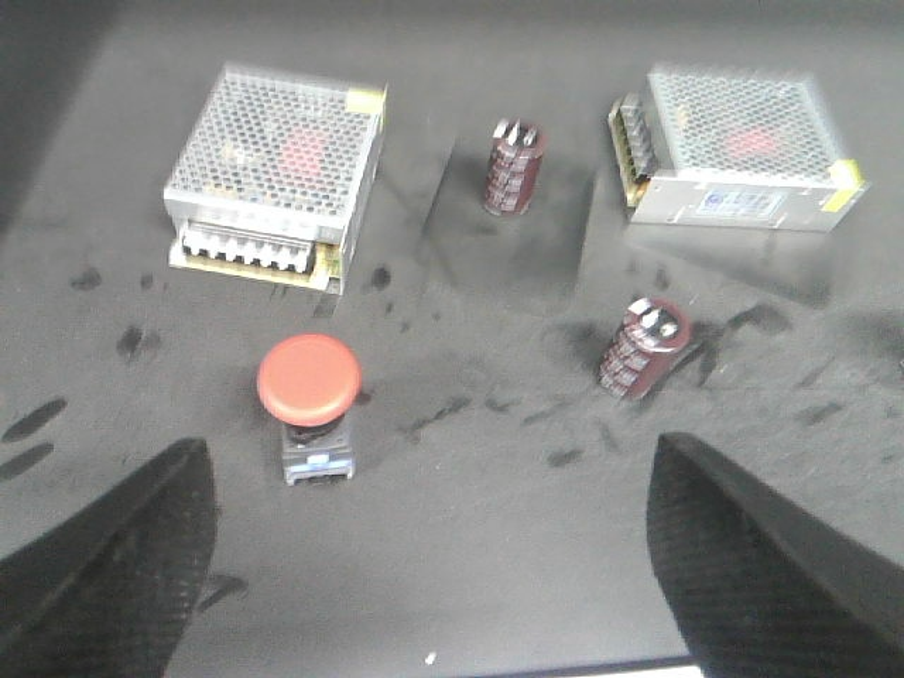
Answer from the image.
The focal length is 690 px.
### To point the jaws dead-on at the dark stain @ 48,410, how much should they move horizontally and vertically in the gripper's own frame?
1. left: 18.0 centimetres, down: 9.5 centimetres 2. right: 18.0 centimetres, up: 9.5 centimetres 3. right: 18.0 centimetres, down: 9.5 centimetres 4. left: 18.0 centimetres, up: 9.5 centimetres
1

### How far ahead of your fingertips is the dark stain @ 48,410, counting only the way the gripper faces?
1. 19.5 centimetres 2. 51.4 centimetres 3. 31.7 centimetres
1

